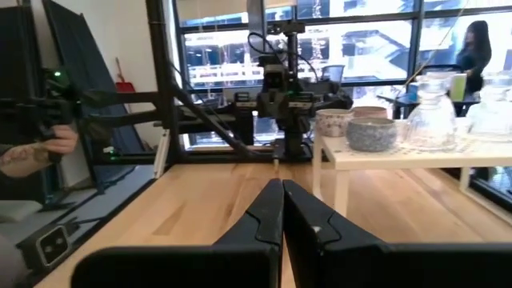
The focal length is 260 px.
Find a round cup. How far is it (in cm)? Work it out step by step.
Position in the image: (370, 134)
Endpoints: (346, 135), (396, 135)
Size in the image = 396 - 346 = 50 px
Physical size ≈ 6.0 cm
Distance from the camera = focal length * physical size / size in the image = 260 * 6.0 / 50 = 31.2 cm
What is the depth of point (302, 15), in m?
3.618
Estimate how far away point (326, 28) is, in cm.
358.6
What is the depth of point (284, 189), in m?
0.093
